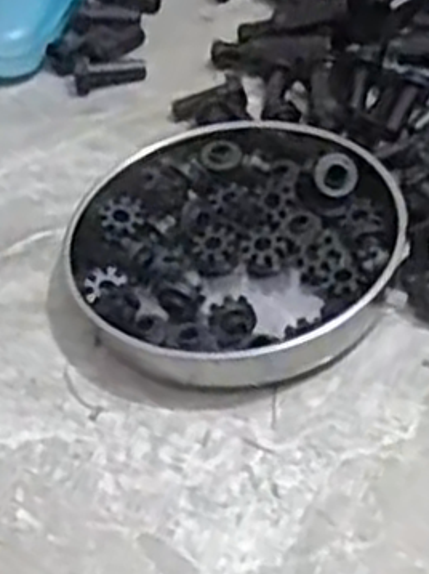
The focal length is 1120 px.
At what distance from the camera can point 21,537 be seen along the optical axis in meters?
0.407

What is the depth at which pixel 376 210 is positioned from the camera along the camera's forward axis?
18.86 inches

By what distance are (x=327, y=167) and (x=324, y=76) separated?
89 mm

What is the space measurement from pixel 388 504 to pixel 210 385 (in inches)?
3.36

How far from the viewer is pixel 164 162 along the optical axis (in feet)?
1.687

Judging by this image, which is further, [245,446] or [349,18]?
[349,18]

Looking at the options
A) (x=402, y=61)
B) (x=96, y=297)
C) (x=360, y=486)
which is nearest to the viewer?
(x=360, y=486)

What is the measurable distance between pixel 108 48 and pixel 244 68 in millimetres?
83

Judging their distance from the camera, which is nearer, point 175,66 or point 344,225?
point 344,225

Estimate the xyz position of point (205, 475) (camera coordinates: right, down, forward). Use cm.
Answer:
(-0.3, 7.0, 41.6)

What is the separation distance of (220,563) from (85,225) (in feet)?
0.555

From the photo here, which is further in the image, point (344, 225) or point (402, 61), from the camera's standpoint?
point (402, 61)

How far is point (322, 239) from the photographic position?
481mm

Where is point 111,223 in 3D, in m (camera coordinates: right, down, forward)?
(-0.045, -0.027, 0.490)

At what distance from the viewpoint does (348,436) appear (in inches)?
16.53

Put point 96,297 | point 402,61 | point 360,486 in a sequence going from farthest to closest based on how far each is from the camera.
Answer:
point 402,61, point 96,297, point 360,486

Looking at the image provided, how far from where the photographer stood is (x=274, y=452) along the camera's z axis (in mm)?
419

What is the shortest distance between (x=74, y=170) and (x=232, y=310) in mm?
137

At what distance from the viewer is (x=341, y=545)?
0.387m

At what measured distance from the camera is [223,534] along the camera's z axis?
1.301 ft

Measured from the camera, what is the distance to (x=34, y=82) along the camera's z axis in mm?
614

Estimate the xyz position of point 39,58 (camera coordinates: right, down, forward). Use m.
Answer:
(-0.096, -0.125, 0.620)

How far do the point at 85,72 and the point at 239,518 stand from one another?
28.9 cm
